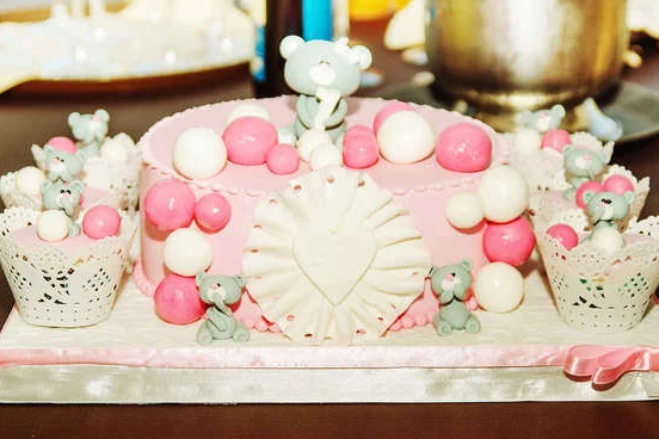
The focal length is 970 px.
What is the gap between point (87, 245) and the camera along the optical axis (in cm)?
80

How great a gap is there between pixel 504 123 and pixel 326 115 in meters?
0.36

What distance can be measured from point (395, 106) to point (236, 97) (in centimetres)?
48

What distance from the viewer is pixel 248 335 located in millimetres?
788

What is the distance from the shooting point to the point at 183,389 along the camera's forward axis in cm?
76

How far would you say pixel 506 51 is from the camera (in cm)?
110

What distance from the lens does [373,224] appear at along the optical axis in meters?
0.78

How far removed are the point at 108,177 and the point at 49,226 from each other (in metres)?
0.18

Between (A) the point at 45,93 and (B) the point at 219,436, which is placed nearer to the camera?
(B) the point at 219,436

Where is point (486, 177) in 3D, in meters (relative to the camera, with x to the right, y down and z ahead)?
(0.13, -0.04, 0.83)

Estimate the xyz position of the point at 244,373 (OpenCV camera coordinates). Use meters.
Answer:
(-0.07, 0.12, 0.76)

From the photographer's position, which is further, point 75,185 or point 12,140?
point 12,140

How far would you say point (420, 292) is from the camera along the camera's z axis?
801 millimetres

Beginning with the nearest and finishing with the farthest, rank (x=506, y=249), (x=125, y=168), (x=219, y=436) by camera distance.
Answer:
(x=219, y=436), (x=506, y=249), (x=125, y=168)

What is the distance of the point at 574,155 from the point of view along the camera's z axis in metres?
0.92

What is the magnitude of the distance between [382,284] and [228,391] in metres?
0.15

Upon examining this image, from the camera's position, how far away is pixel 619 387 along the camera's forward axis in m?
0.77

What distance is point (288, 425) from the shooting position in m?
0.72

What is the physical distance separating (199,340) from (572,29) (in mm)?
577

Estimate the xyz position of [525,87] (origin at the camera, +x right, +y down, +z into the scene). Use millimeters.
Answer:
(227, -153, 1126)

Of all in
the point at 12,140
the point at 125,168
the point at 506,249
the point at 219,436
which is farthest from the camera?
the point at 12,140

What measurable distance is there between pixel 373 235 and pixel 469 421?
6.5 inches

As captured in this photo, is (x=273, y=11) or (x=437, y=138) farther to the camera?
(x=273, y=11)
